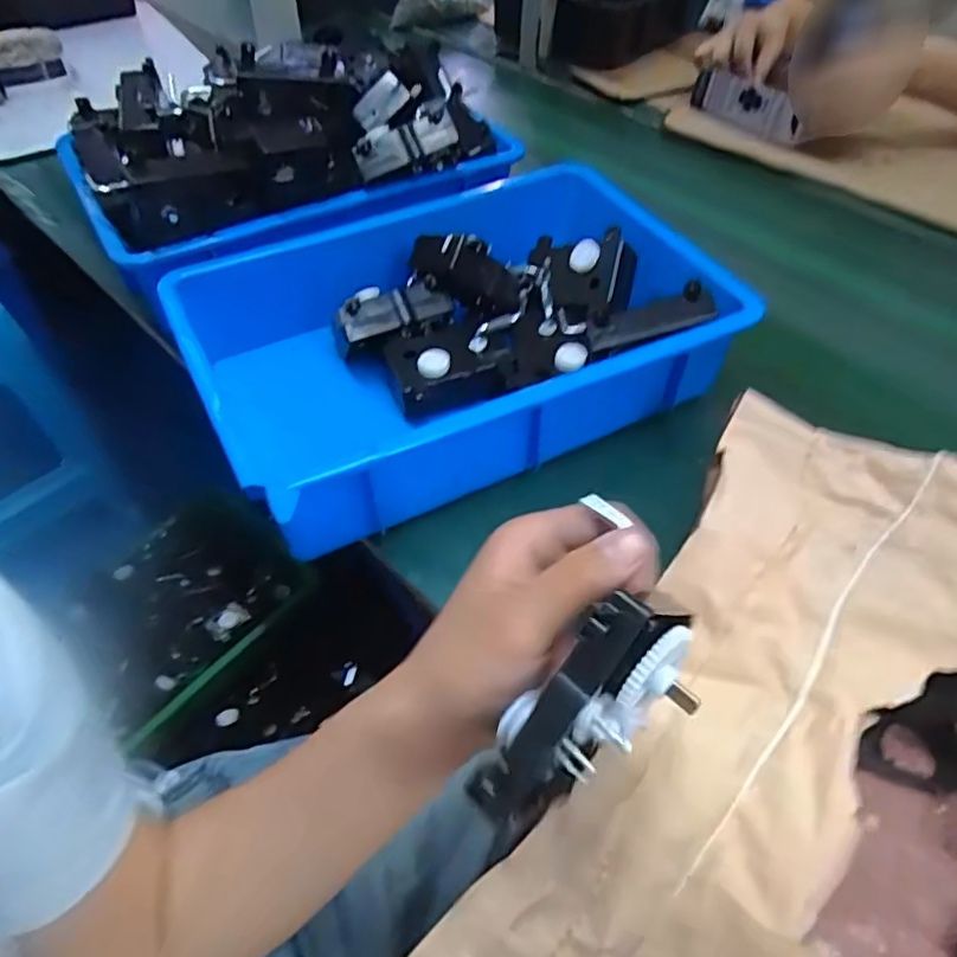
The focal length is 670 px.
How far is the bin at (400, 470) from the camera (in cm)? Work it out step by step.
Edge pixels: (239, 485), (744, 283)
Physical size ≈ 45.6 cm
Size in pixels = √((744 − 239)² + (485 − 283)²) = 544 px
Depth = focal length × physical size / size in pixels = 670 × 45.6 / 544 = 56.2 cm
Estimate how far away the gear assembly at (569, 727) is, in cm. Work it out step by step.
Edge pixels: (469, 782), (690, 630)
Physical size ≈ 10.2 cm
Size in pixels = √((690 − 469)² + (782 − 630)²) = 268 px
Depth = focal length × physical size / size in pixels = 670 × 10.2 / 268 = 25.5 cm
